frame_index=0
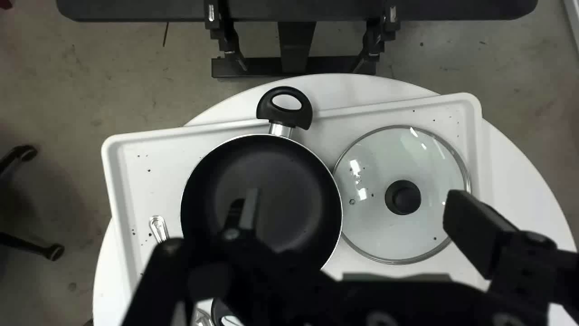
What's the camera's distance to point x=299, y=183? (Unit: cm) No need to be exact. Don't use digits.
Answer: sixty-one centimetres
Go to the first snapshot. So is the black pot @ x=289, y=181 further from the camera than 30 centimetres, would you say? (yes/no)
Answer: yes
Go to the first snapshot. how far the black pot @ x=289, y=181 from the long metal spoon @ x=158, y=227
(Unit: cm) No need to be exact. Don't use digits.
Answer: twenty-six centimetres
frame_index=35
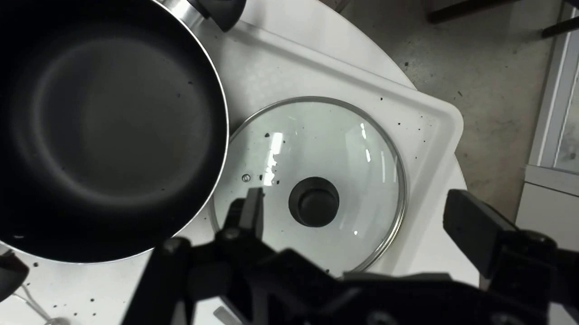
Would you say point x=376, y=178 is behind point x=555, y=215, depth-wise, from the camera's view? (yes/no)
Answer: no
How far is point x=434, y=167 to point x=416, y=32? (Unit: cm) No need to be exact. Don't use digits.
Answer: eighty-seven centimetres
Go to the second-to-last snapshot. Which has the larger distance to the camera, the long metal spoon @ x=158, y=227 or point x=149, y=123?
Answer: point x=149, y=123
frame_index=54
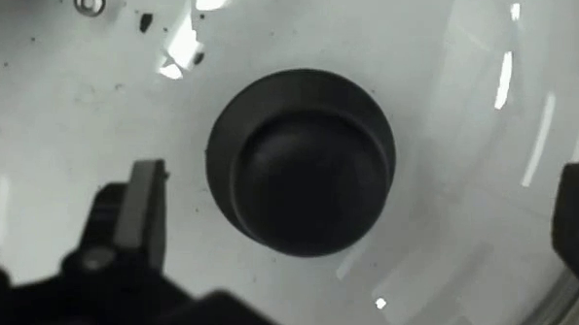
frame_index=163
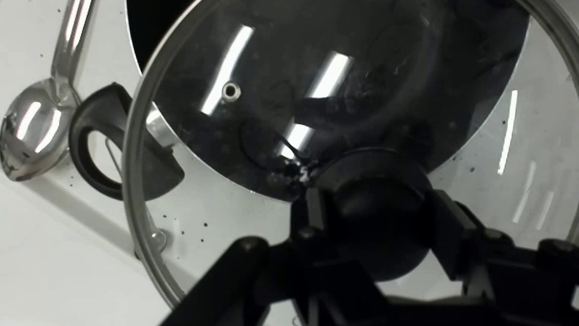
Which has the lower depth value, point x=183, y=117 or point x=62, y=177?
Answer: point x=183, y=117
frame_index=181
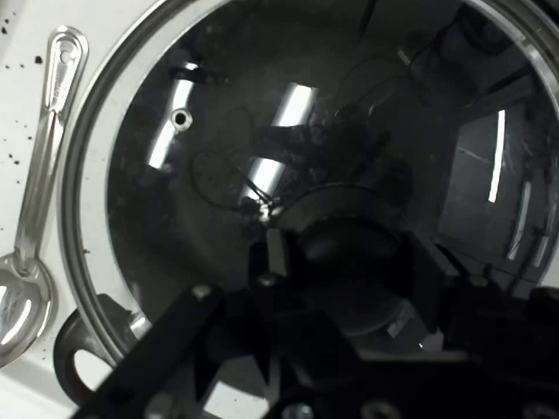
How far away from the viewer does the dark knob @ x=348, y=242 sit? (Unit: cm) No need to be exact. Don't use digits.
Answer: fifteen centimetres
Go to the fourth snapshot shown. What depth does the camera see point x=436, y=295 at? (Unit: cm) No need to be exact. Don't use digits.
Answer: forty centimetres
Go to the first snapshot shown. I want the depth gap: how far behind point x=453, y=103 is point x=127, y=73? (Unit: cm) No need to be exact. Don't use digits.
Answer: seventy-three centimetres
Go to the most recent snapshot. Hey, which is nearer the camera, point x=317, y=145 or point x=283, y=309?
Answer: point x=283, y=309
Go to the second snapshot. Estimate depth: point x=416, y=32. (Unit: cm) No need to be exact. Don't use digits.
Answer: one hundred twelve centimetres
